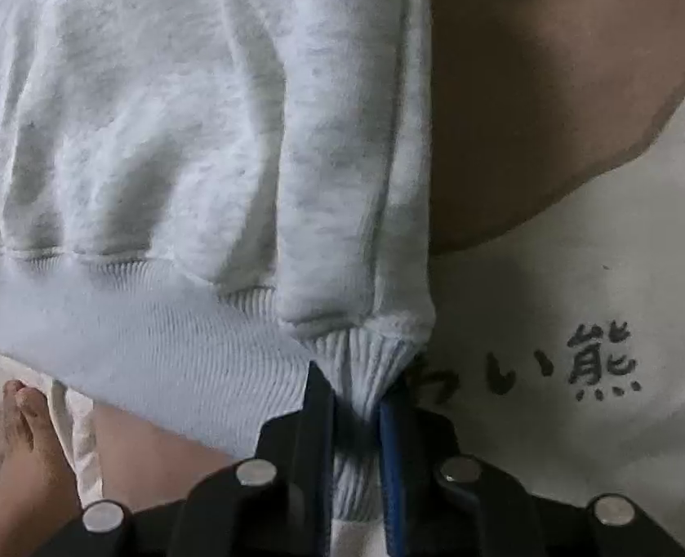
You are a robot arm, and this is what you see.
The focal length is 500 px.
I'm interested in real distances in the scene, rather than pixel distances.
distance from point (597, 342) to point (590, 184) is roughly 3.9 cm
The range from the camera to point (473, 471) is 7.9 cm.
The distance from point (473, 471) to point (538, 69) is 8.6 cm.
